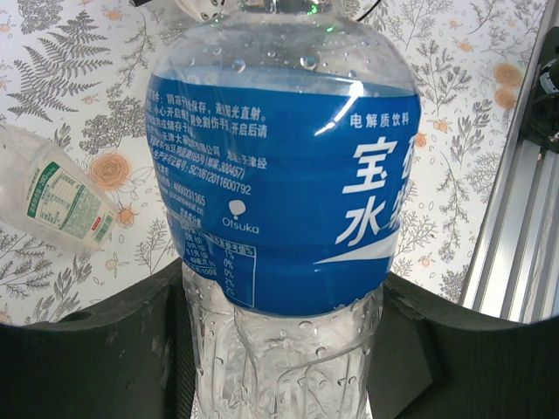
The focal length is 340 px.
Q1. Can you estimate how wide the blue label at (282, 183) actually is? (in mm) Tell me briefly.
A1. 54 mm or so.

